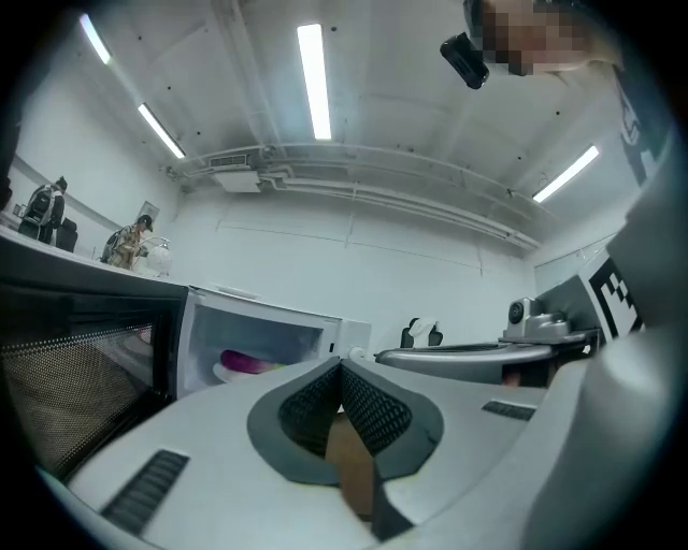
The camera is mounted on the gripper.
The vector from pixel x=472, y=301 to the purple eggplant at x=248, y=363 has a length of 3.03 m.
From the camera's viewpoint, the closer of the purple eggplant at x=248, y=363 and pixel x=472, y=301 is the purple eggplant at x=248, y=363.
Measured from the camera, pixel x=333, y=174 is 2.53 m away.
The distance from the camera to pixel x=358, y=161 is 2.29 m.
